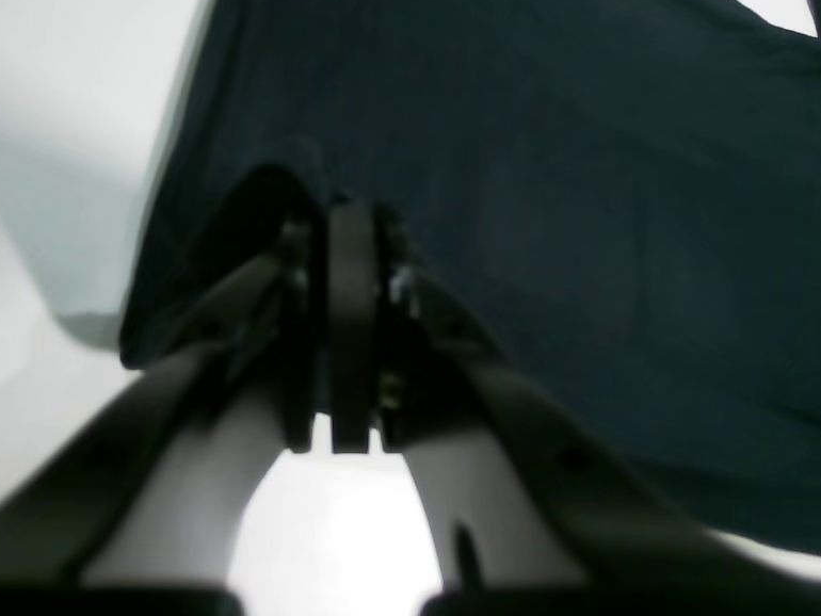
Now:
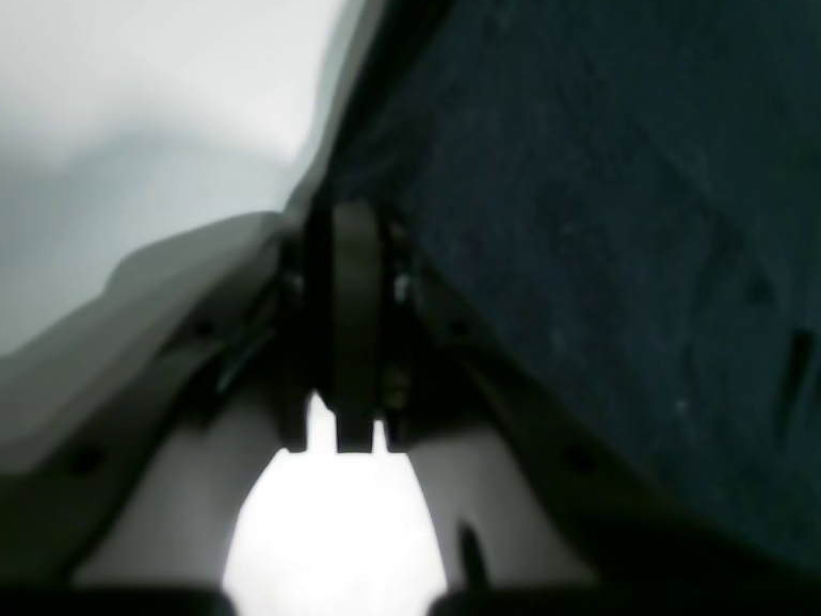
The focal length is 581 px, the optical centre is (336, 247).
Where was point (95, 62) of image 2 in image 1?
out of view
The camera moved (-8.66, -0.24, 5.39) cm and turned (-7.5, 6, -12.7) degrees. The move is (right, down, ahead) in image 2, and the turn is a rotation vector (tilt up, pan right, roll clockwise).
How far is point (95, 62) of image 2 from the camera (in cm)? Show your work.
Same point in image 1: out of view, so can't triangulate
Estimated depth: about 11.3 cm
